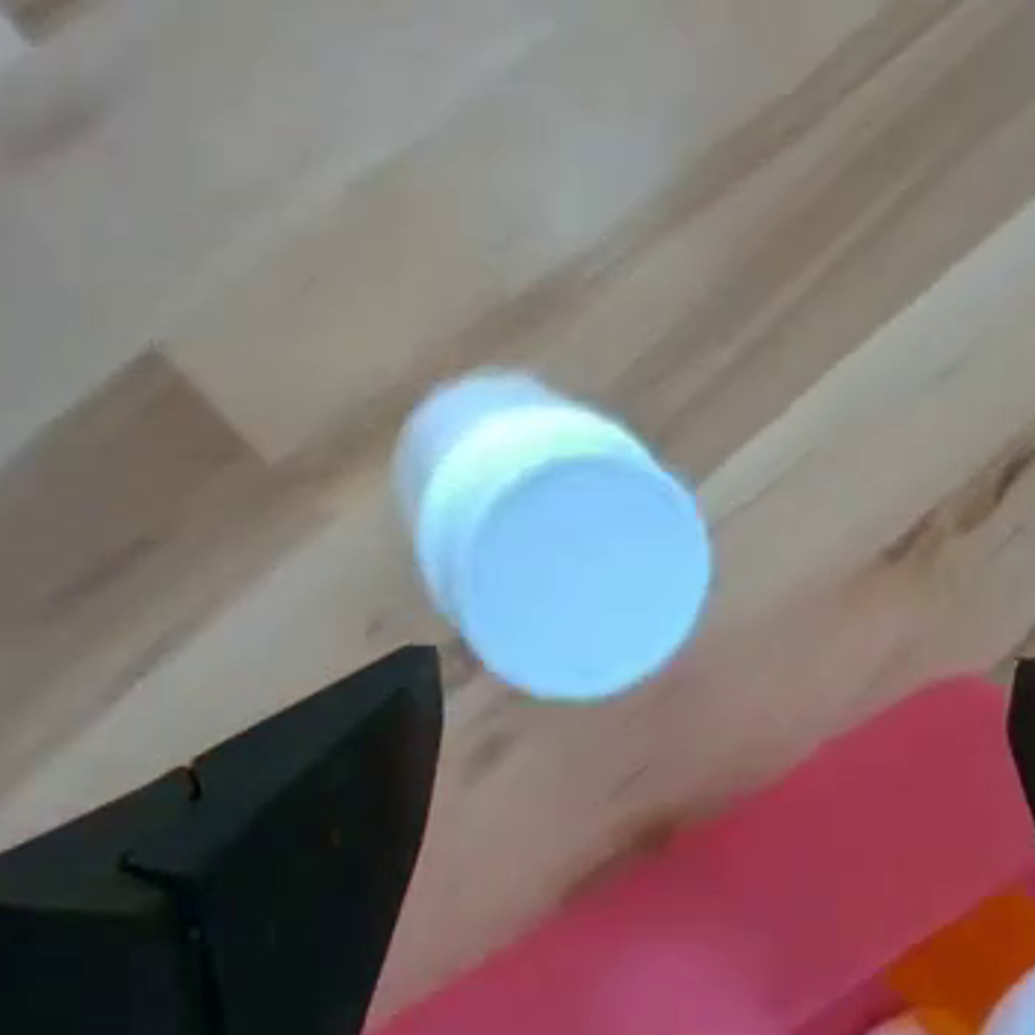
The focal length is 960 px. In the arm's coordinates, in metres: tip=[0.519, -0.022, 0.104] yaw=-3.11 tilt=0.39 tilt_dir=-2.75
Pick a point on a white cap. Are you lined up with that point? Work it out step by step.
White cap: at (561, 532)
Where the gripper would land: (659, 640)
Offset right in the picture ~ -0.013 m
Offset up in the picture ~ 0.016 m
Picture right, in the arm's axes = (cos(yaw), sin(yaw)) = (cos(-3.11), sin(-3.11)) = (-1.000, -0.032)
Picture up, in the arm's axes = (-sin(yaw), cos(yaw)) = (0.032, -1.000)
Move = offset right * picture right + offset up * picture up = -0.013 * (-1.000, -0.032) + 0.016 * (0.032, -1.000) = (0.014, -0.016) m
Goal = tip + move = (0.519, -0.022) + (0.014, -0.016) = (0.533, -0.038) m
Distance to move = sqrt(0.014**2 + (-0.016)**2) = 0.021 m
Lined up (within 0.02 m)? 0.021 >= 0.02, so no
